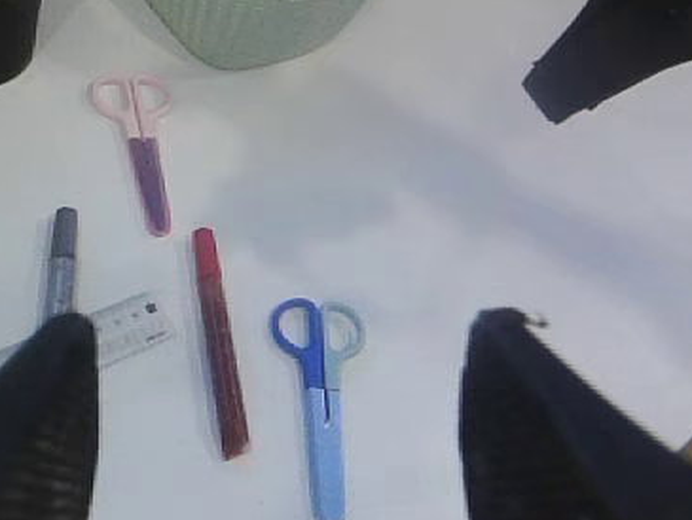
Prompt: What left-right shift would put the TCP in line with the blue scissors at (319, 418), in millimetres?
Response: Looks like 23 millimetres right.

